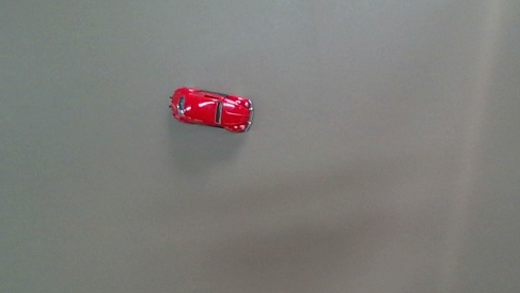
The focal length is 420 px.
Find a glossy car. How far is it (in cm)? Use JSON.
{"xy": [194, 105], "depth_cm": 54.0}
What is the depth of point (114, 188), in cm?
60.1
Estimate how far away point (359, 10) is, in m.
0.543
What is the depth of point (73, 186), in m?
0.600
